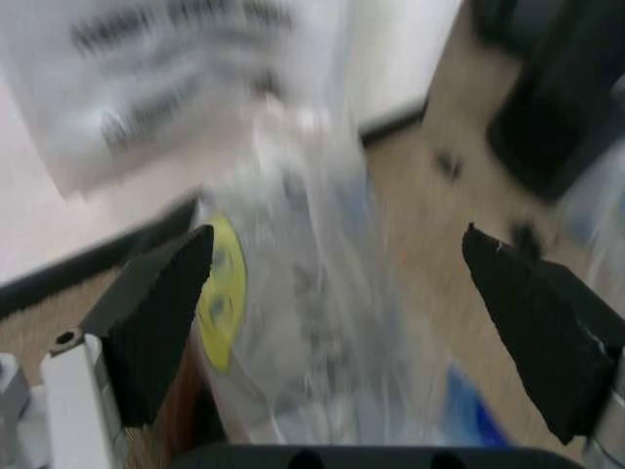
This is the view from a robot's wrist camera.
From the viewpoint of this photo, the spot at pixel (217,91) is 0.380 m away.
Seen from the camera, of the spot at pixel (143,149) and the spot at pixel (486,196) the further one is the spot at pixel (486,196).
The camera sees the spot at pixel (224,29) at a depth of 0.350 m.
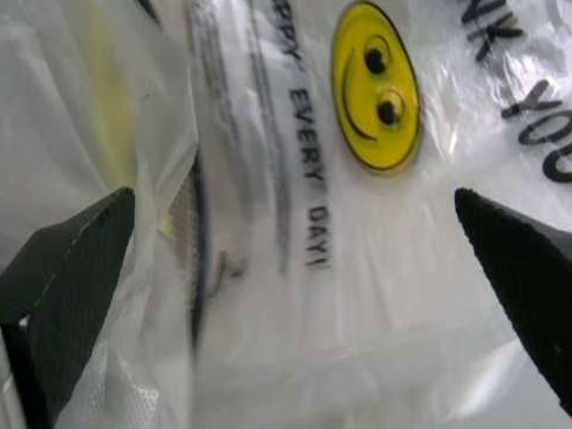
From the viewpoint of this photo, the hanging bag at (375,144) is 0.277 m away.
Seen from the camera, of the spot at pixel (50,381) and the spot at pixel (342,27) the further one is the spot at pixel (342,27).
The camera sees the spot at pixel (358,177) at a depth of 0.274 m.
